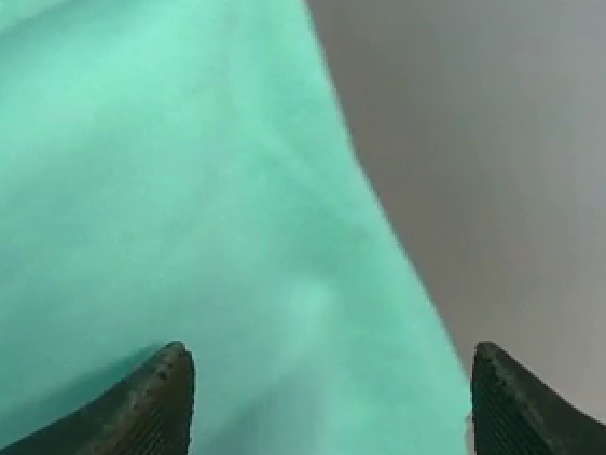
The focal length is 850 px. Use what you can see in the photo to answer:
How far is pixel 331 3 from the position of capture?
0.826ft

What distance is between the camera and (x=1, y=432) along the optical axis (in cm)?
14.2

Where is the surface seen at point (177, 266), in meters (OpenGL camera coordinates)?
(-0.023, -0.007, -0.159)

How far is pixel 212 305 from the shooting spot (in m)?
0.164

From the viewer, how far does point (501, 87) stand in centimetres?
22.8

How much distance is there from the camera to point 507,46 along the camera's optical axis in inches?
8.71

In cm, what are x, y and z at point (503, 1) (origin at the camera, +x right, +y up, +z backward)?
(5.1, 5.8, -21.6)

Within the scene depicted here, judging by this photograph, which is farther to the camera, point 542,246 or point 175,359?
point 542,246

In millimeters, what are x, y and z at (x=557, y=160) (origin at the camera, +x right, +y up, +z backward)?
(69, 18, -227)

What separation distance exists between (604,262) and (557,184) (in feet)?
0.085

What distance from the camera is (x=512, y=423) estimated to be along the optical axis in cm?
11.2

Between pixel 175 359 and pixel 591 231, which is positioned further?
pixel 591 231

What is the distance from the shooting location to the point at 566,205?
0.765 feet

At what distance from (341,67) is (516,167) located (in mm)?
62

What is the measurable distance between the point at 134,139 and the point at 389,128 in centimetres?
12.5

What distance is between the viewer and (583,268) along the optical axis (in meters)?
0.239

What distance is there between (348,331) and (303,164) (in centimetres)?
3.8

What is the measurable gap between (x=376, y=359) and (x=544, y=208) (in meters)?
0.081

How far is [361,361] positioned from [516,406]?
7.5 cm

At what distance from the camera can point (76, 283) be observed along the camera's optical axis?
148mm
